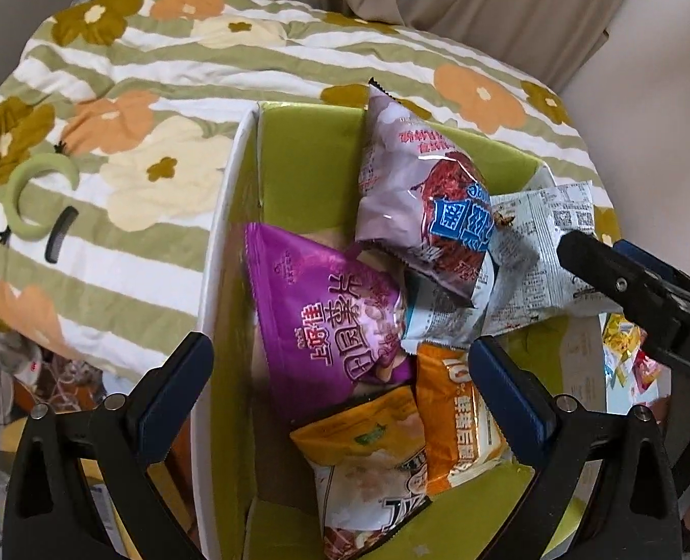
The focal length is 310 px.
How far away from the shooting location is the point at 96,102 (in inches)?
18.32

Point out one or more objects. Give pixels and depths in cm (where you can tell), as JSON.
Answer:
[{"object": "green ring", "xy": [36, 192]}, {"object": "black comb", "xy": [62, 235]}, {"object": "green-lined white box", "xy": [220, 223], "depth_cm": 13.6}, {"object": "purple chip bag", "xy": [327, 320], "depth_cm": 17.7}, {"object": "white printed bag", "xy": [531, 263], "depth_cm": 17.8}, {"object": "blue label", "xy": [450, 218], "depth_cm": 14.3}]

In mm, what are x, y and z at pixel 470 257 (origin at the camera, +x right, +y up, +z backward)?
(68, 11, -158)

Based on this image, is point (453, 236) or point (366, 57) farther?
point (366, 57)

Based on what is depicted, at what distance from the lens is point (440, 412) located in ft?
0.630

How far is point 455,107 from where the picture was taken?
664mm

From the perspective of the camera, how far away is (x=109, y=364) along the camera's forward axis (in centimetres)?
42.2

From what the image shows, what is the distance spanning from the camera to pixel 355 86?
24.04 inches

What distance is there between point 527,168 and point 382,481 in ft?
0.860

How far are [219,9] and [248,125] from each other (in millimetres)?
902

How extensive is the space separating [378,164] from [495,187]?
0.140 meters

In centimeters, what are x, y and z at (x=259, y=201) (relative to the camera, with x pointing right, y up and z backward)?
(-6.3, 5.7, -21.9)

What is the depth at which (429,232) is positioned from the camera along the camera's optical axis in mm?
140

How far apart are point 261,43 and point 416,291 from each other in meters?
0.734

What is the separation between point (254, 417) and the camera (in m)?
0.212

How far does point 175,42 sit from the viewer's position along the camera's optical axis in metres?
0.526

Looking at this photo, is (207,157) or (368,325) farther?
(207,157)
